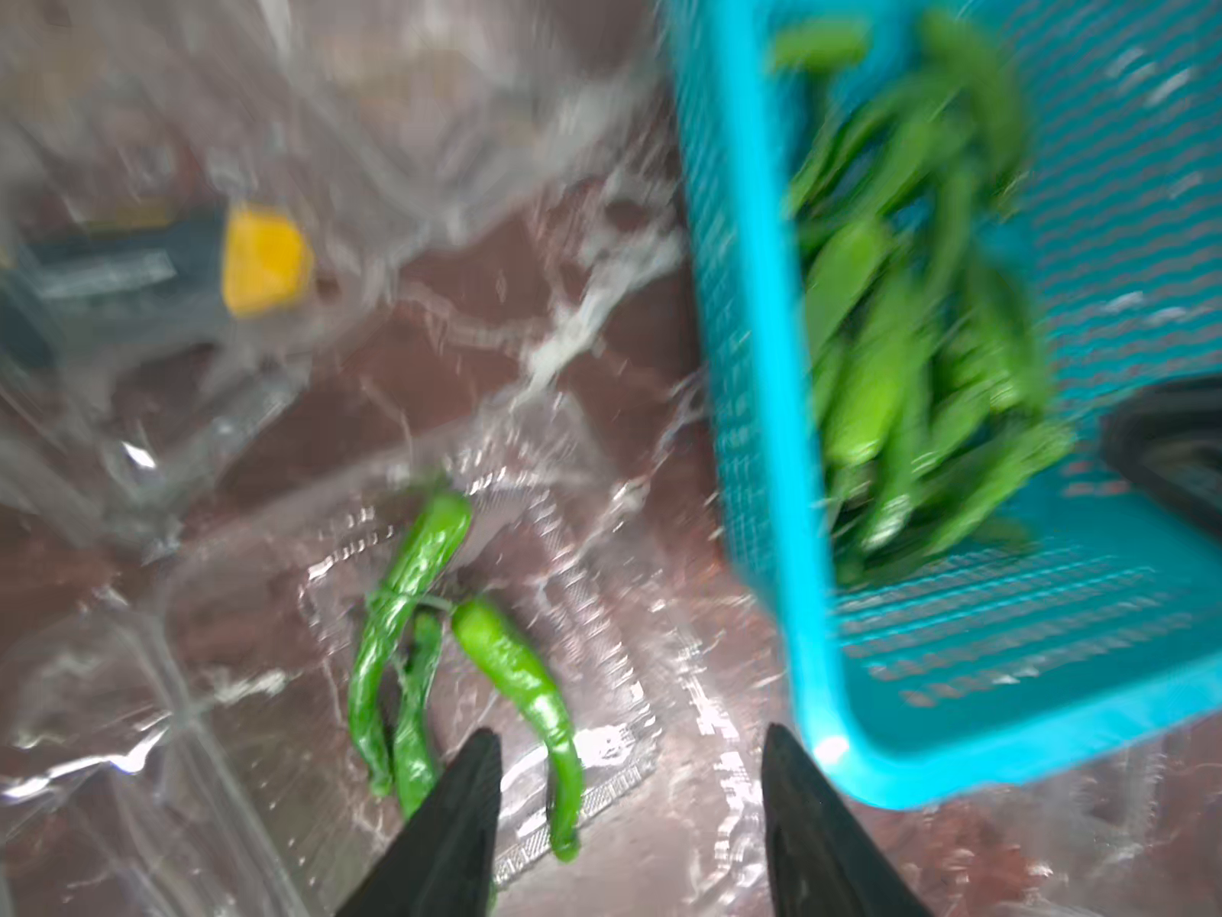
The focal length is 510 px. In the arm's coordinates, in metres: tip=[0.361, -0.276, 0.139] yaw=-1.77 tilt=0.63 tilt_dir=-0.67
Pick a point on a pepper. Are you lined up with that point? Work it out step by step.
Pepper: pixel (489, 638)
Spot straight below the gripper: (536, 616)
Error right in the image ≈ -0.019 m
Error up in the image ≈ -0.004 m
Image right, in the arm's axes = (cos(yaw), sin(yaw)) = (cos(-1.77), sin(-1.77)) = (-0.198, -0.980)
Image up, in the arm's axes = (-sin(yaw), cos(yaw)) = (0.980, -0.198)
Move = error right · image right + error up · image up = -0.019 · (-0.198, -0.980) + (-0.004) · (0.980, -0.198) = (0.000, 0.019) m
New position = tip + move = (0.361, -0.276) + (0.000, 0.019) = (0.361, -0.257) m
Length of the move = √(0.000² + 0.019²) = 0.019 m
Lined up (within 0.02 m)? 0.019 < 0.02, so yes
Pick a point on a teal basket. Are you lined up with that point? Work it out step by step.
Teal basket: pixel (988, 673)
Spot straight below the gripper: (536, 616)
Error right in the image ≈ 0.133 m
Error up in the image ≈ -0.010 m
Image right, in the arm's axes = (cos(yaw), sin(yaw)) = (cos(-1.77), sin(-1.77)) = (-0.198, -0.980)
Image up, in the arm's axes = (-sin(yaw), cos(yaw)) = (0.980, -0.198)
Move = error right · image right + error up · image up = 0.133 · (-0.198, -0.980) + (-0.010) · (0.980, -0.198) = (-0.036, -0.128) m
New position = tip + move = (0.361, -0.276) + (-0.036, -0.128) = (0.325, -0.404) m
Length of the move = √((-0.036)² + (-0.128)²) = 0.133 m
Lined up (within 0.02 m)? 0.133 ≥ 0.02, so no
